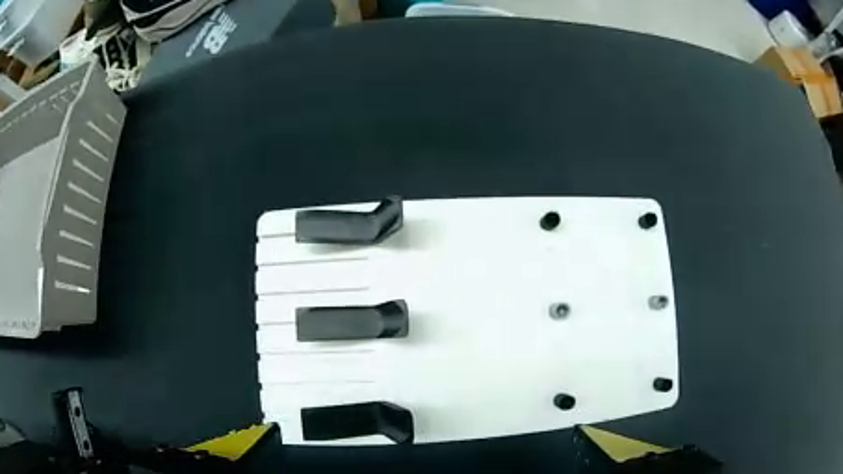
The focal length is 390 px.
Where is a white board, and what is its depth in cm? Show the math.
Pixel: (483, 359)
Endpoints: (460, 199), (471, 438)
Span in the image = √((471 - 460)² + (438 - 199)²) = 239 px
Real span ≈ 15.8 cm
Distance from the camera = focal length · real span / span in the image = 390 · 15.8 / 239 = 25.8 cm
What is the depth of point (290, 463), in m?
0.241
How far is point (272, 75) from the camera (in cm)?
27.9
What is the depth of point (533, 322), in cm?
24.8
